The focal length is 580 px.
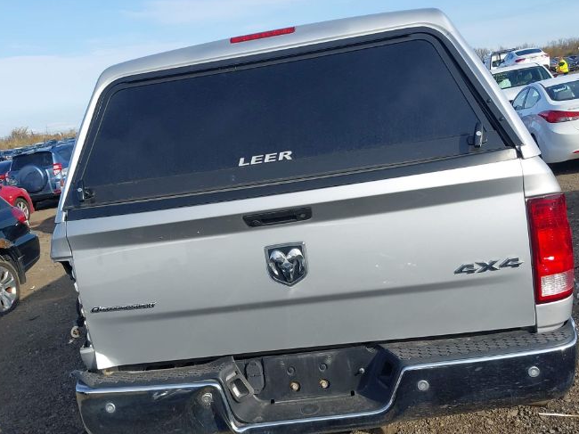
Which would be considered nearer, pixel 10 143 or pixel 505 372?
pixel 505 372

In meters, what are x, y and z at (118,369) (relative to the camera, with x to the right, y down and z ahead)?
(-0.84, 0.75, 2.87)

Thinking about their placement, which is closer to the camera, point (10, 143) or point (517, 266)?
point (517, 266)

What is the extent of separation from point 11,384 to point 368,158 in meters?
4.01

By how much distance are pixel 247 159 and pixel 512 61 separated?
2955 centimetres

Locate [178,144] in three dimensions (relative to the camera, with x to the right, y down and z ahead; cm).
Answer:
(-55, -36, 288)

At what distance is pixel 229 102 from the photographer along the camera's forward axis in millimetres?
2943

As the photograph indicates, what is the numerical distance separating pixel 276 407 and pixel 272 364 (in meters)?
0.19

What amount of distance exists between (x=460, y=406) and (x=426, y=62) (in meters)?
1.59

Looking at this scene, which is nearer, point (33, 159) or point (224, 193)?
point (224, 193)

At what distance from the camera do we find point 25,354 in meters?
5.63

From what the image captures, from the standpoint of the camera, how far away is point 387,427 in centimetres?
352

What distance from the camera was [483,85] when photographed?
2.69 meters

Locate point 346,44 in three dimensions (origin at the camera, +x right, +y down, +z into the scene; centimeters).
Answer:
(28, -86, 291)

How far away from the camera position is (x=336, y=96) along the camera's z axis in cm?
283

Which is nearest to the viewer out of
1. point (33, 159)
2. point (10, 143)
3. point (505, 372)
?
point (505, 372)

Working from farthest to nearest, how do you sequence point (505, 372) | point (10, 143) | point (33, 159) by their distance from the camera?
point (10, 143) > point (33, 159) > point (505, 372)

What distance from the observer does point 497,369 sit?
2445mm

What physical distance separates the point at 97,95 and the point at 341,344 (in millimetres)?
1773

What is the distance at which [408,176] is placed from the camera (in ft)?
8.12

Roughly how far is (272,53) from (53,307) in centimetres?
525

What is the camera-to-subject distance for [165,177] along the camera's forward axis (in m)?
2.79

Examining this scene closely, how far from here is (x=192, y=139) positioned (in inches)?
113
